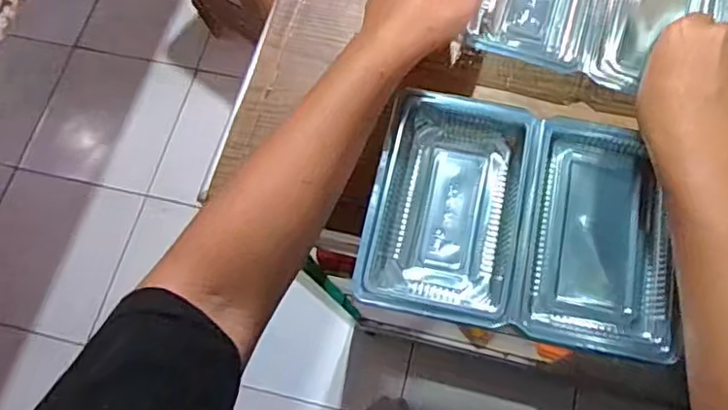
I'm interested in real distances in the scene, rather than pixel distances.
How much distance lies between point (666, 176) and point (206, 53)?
1670 mm

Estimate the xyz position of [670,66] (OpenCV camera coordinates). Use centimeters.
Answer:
(23.3, -10.5, 44.3)

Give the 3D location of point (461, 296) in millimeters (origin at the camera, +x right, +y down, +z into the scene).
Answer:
(79, 72, 493)

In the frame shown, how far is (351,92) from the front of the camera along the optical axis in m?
0.451

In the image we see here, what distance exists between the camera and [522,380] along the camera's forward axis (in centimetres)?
150.2

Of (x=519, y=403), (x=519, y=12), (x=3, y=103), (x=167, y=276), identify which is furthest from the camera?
(x=3, y=103)

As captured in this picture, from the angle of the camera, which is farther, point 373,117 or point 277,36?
point 277,36

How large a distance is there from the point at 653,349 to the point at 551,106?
8.97 inches

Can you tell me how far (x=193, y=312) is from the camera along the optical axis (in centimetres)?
39.2

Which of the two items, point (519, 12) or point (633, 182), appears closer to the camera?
point (633, 182)

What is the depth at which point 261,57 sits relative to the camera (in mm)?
601

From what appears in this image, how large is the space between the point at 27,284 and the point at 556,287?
191.6 cm

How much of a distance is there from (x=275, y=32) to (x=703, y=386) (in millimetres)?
474

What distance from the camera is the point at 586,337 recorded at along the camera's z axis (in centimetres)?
46.2

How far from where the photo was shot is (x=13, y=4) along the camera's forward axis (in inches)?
43.71

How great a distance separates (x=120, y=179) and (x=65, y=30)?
535mm

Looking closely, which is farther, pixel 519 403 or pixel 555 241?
pixel 519 403

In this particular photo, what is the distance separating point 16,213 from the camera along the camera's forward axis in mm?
1881

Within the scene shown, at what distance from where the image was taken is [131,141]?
1.904 meters

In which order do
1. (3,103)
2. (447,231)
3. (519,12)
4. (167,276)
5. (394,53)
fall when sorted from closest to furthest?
(167,276) < (394,53) < (447,231) < (519,12) < (3,103)

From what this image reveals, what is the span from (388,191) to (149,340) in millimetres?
222

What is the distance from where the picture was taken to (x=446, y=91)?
22.34 inches

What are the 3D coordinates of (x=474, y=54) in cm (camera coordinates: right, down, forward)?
(10.7, -14.5, 57.7)
